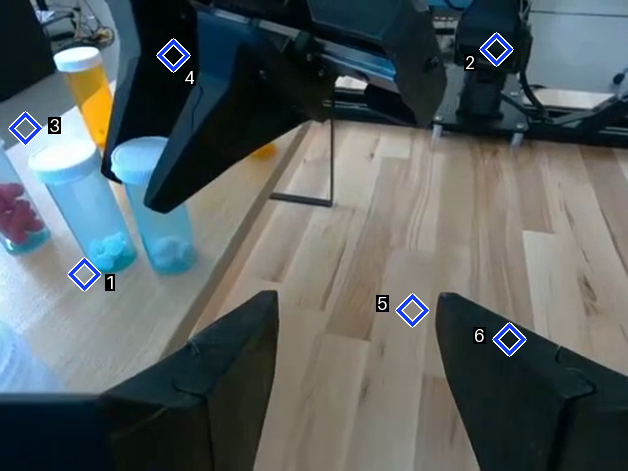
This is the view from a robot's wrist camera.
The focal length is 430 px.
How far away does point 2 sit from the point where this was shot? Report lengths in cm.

51.5 cm

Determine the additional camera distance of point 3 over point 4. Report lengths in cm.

223.9 cm

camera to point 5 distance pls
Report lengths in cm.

36.6 cm

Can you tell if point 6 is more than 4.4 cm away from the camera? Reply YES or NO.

YES

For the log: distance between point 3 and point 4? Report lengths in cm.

278.1 cm

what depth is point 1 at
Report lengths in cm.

21.0 cm

